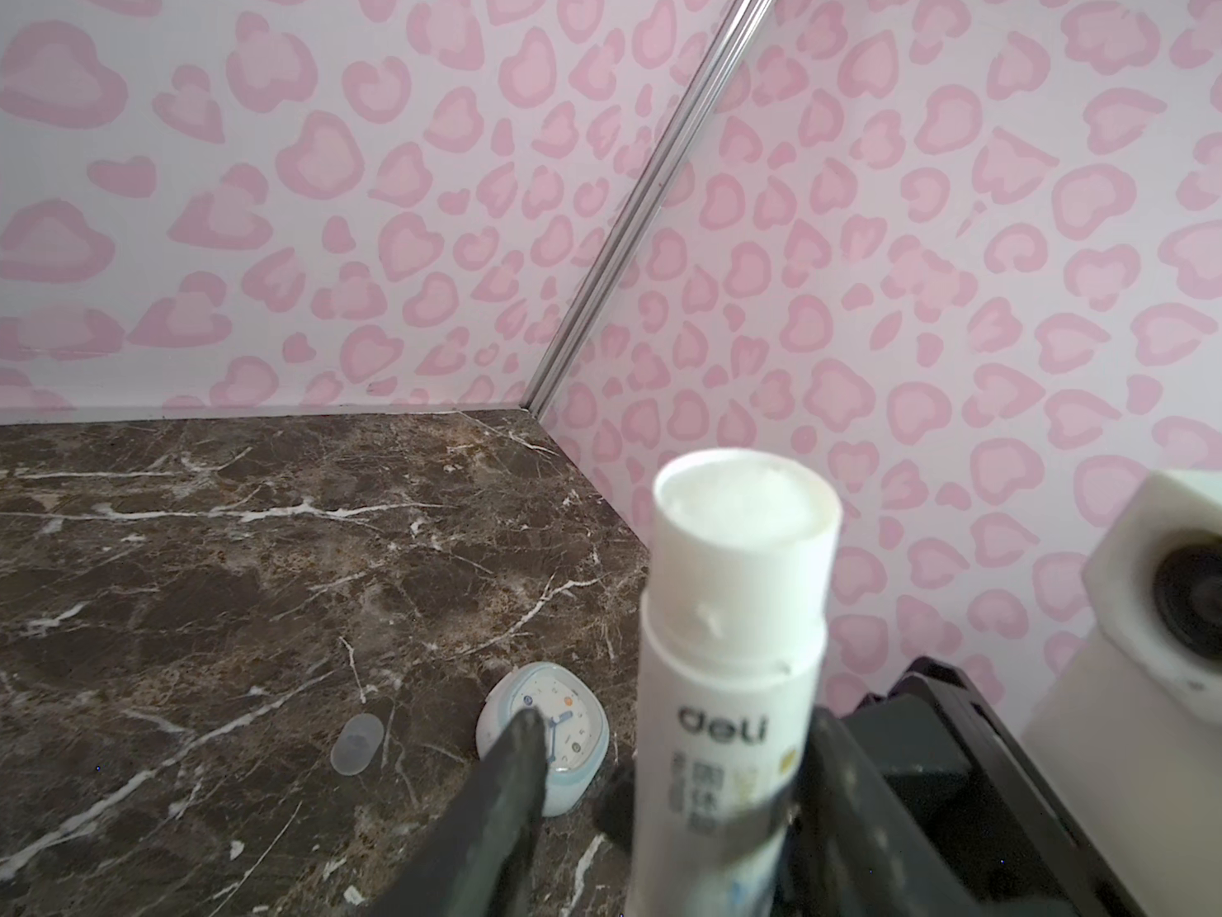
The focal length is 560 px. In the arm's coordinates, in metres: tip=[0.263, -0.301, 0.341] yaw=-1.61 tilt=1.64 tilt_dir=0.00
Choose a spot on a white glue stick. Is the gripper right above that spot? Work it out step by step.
White glue stick: pixel (726, 630)
Where the gripper would land: (595, 826)
Offset right in the picture ≈ -0.013 m, after correcting for the viewing angle (in raw pixels, the point is right of the landing spot)
Offset up in the picture ≈ -0.016 m, after correcting for the viewing angle (in raw pixels, the point is above the landing spot)
Picture right, in the arm's axes = (cos(yaw), sin(yaw)) = (cos(-1.61), sin(-1.61)) = (-0.039, -0.999)
Picture up, in the arm's axes = (-sin(yaw), cos(yaw)) = (0.999, -0.039)
Move = offset right × picture right + offset up × picture up = -0.013 × (-0.039, -0.999) + (-0.016) × (0.999, -0.039) = (-0.015, 0.014) m
Goal = tip + move = (0.263, -0.301) + (-0.015, 0.014) = (0.248, -0.287) m
Distance to move = √((-0.015)² + 0.014²) = 0.021 m
Lined up (within 0.02 m)? 0.021 ≥ 0.02, so no
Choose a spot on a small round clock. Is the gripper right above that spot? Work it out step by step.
Small round clock: pixel (544, 687)
Where the gripper would land: (595, 826)
Offset right in the picture ≈ 0.069 m, after correcting for the viewing angle (in raw pixels, the point is left of the landing spot)
Offset up in the picture ≈ 0.285 m
Picture right, in the arm's axes = (cos(yaw), sin(yaw)) = (cos(-1.61), sin(-1.61)) = (-0.039, -0.999)
Picture up, in the arm's axes = (-sin(yaw), cos(yaw)) = (0.999, -0.039)
Move = offset right × picture right + offset up × picture up = 0.069 × (-0.039, -0.999) + 0.285 × (0.999, -0.039) = (0.282, -0.080) m
Goal = tip + move = (0.263, -0.301) + (0.282, -0.080) = (0.545, -0.381) m
Distance to move = √(0.282² + (-0.080)²) = 0.293 m
Lined up (within 0.02 m)? 0.293 ≥ 0.02, so no
